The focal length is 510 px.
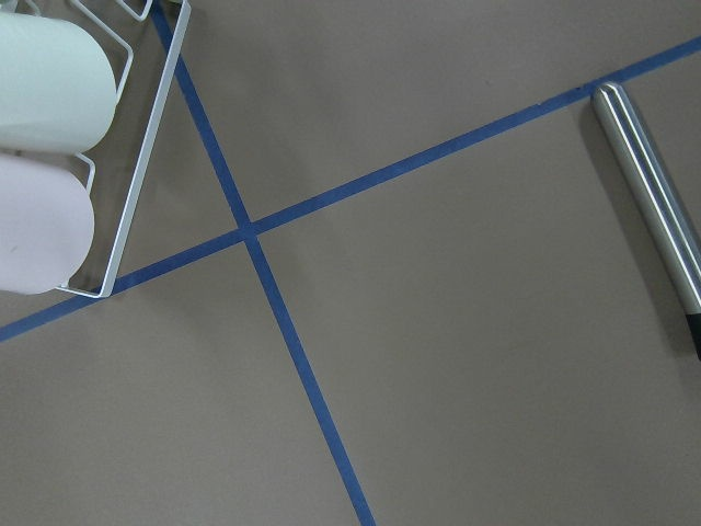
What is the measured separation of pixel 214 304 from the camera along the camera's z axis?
371 millimetres

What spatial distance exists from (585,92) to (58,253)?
14.37 inches

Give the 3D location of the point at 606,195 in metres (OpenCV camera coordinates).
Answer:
(0.187, -0.052, 0.373)

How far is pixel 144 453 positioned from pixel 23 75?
258 mm

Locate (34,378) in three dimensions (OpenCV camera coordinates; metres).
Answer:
(-0.230, 0.082, 0.369)

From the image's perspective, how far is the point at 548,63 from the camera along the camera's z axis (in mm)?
377

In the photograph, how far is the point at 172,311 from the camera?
371mm

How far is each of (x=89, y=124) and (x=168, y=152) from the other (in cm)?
9.3

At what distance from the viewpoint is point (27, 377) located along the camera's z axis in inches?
14.54

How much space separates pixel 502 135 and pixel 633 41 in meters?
0.12

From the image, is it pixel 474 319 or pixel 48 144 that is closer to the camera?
pixel 48 144

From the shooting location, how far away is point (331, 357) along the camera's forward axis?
1.213ft

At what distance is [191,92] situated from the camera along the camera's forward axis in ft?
1.24

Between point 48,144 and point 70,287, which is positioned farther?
point 70,287

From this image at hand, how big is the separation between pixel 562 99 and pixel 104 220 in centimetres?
34.8

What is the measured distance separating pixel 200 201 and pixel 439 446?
0.25 m

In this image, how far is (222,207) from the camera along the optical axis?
0.37 meters

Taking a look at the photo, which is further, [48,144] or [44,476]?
[44,476]

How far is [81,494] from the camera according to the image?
366 millimetres

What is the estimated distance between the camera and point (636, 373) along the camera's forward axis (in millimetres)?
369

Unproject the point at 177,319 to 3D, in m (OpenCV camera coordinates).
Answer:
(-0.126, 0.039, 0.371)
